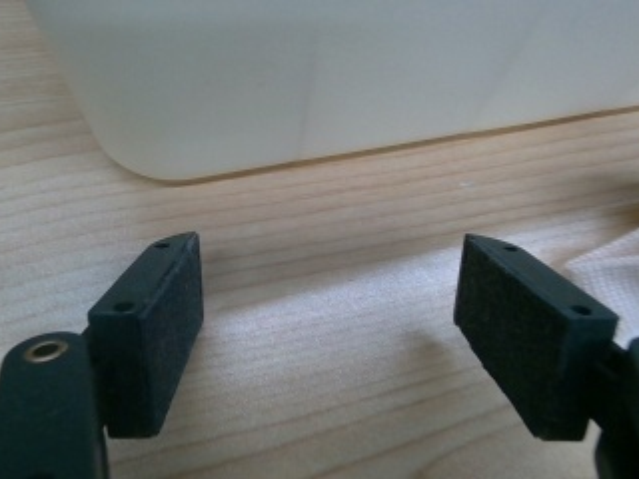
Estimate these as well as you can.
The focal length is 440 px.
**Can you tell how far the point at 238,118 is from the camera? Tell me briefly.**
About 10.7 cm.

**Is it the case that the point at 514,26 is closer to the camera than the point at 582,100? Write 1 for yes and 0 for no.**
1

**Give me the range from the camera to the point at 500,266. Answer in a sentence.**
The camera is 8.3 cm from the point at 500,266.

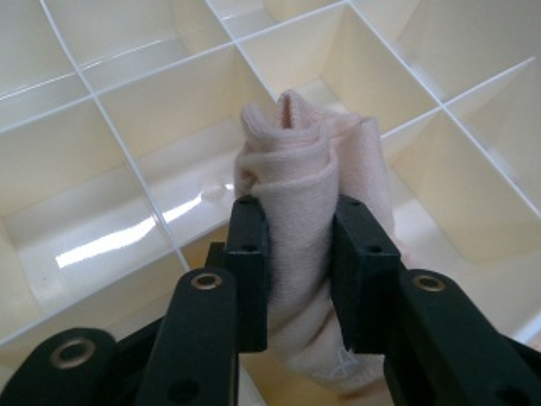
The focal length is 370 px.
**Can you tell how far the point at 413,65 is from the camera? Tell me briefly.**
About 21.4 cm.

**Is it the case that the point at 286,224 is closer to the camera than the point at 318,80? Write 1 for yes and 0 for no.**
1

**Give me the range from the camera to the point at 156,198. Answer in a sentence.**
The camera is 16.4 cm from the point at 156,198.

